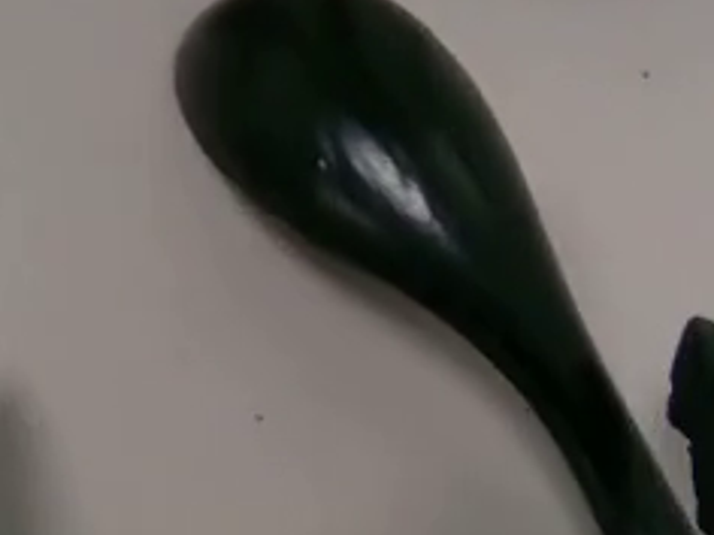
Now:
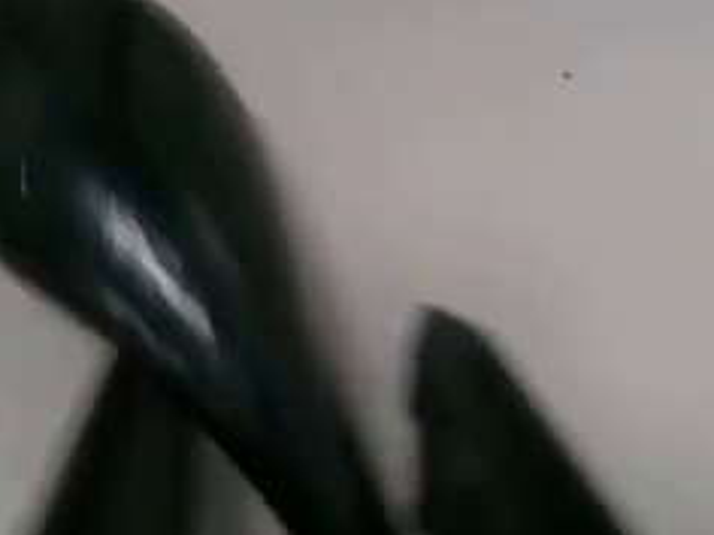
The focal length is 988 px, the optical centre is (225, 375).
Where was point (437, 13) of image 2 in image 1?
[542, 11]
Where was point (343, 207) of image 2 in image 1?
hidden
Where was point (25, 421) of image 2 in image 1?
[197, 313]
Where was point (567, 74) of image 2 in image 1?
[644, 69]
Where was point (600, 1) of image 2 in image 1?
[674, 12]
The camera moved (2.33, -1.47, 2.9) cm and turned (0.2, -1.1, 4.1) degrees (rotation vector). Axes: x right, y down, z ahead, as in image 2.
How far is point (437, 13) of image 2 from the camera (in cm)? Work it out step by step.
Same point in image 1: (542, 11)
Lens distortion: small
Corrected for the turn = (542, 11) rotated by (-0.2, 1.1, -4.1) degrees = (536, -10)
Shift in x = 536 - 437 = 99 px
Pixels from centre = 536 - 225 = 311 px
Depth = (focal length × move right - pixels from centre × move ahead) / shift = (988 × 2.33 - 311 × 2.9) / 99 = (2302.04 - 901.9) / 99 = 1400.14 / 99 = 14.1 cm
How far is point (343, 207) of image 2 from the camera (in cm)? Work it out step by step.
Same point in image 1: hidden, so can't triangulate
Estimated depth ≈ 13.0 cm
